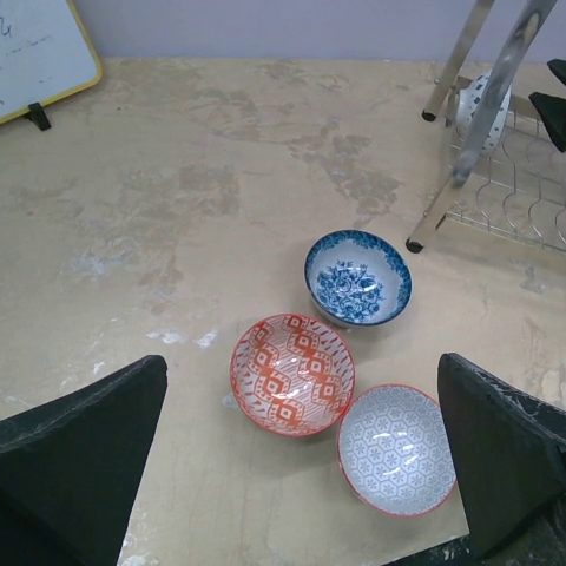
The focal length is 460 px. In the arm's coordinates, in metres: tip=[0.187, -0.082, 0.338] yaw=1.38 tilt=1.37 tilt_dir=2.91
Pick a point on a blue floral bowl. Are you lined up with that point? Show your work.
Blue floral bowl: at (359, 282)
Spot straight below the gripper: (246, 488)
Gap right in the picture: about 0.112 m
Gap up in the picture: about 0.226 m
Picture right, in the arm's axes = (cos(yaw), sin(yaw)) = (cos(1.38), sin(1.38)) = (0.190, 0.982)
Picture up, in the arm's axes = (-sin(yaw), cos(yaw)) = (-0.982, 0.190)
Move = gap right * picture right + gap up * picture up = 0.112 * (0.190, 0.982) + 0.226 * (-0.982, 0.190) = (-0.201, 0.153) m
Target = tip + move = (0.187, -0.082) + (-0.201, 0.153) = (-0.014, 0.071) m
Distance to move = sqrt((-0.201)^2 + 0.153^2) = 0.253 m
Lined up (within 0.02 m)? 0.253 >= 0.02, so no
